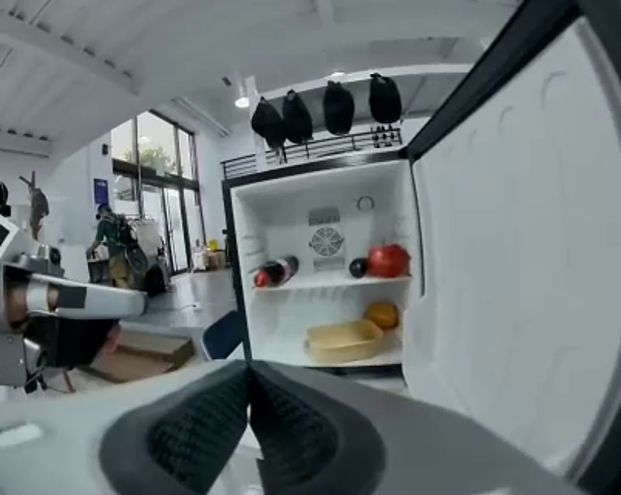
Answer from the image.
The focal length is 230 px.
<question>What's the depth of pixel x=444, y=168 in this frame? Use centimetres. A rough figure will do.</question>
<answer>about 31 cm</answer>
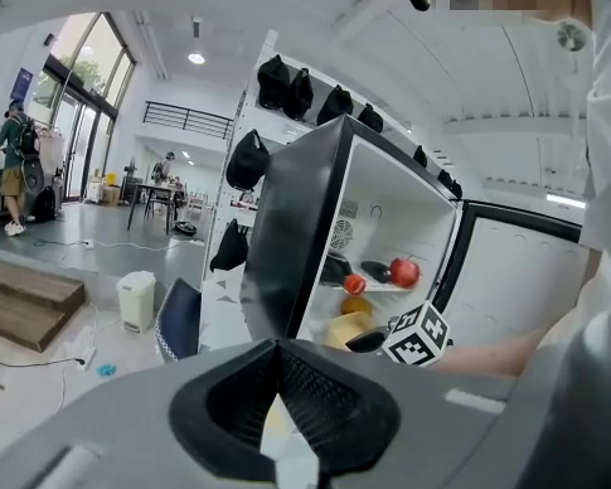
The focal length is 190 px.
<question>What's the depth of pixel x=302, y=255 in this frame? Use centimetres. A rough figure will do.</question>
<answer>about 28 cm</answer>
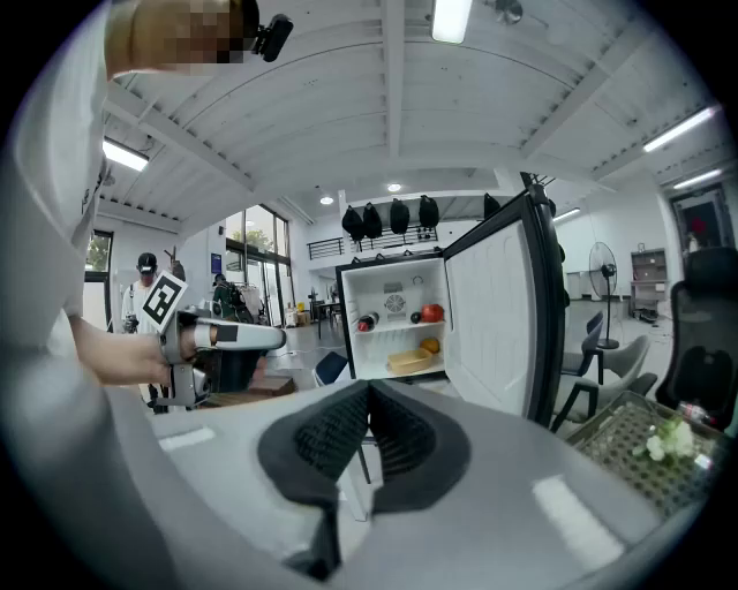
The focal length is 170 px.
<question>What's the depth of pixel x=230, y=172 in this frame? Use centimetres. A rough figure will do.</question>
<answer>about 151 cm</answer>
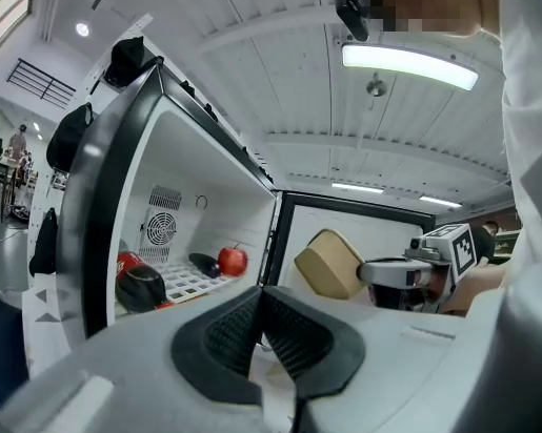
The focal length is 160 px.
<question>What's the depth of pixel x=207, y=155 in this frame? Use centimetres. A rough figure will do.</question>
<answer>about 21 cm</answer>
